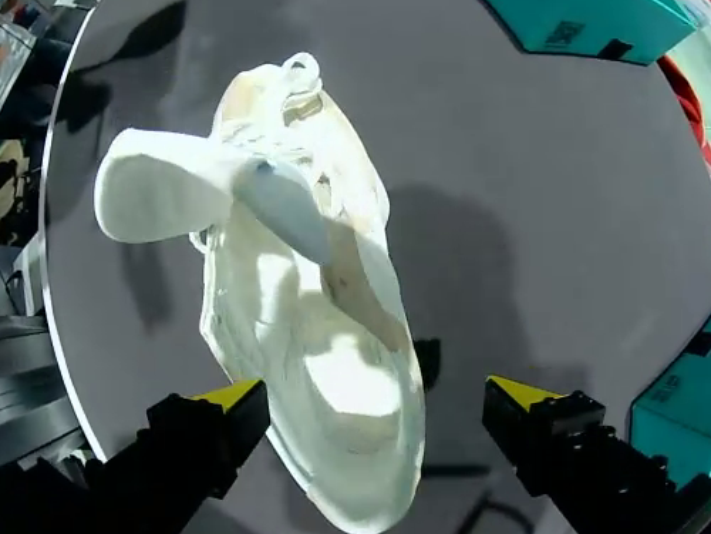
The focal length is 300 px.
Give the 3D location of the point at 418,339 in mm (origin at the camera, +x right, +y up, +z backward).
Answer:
(46, -53, -212)

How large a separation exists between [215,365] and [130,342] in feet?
0.336

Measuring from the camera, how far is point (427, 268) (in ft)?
0.703

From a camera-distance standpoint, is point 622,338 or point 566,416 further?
point 622,338

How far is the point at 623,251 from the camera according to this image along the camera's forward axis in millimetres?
206

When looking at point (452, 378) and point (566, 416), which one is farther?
point (452, 378)

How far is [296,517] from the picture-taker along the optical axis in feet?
0.683

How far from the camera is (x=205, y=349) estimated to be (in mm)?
218

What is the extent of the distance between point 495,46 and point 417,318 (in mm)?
280

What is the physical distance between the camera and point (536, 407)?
6.6 centimetres

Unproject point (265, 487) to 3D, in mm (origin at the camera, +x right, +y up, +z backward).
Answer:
(-86, -198, -211)

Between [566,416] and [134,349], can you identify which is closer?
[566,416]

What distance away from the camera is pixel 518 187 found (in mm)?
214

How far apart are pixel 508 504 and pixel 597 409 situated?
10.13 inches

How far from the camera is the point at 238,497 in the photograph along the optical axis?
211 mm

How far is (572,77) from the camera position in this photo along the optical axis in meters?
0.217

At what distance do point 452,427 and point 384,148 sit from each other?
227 mm
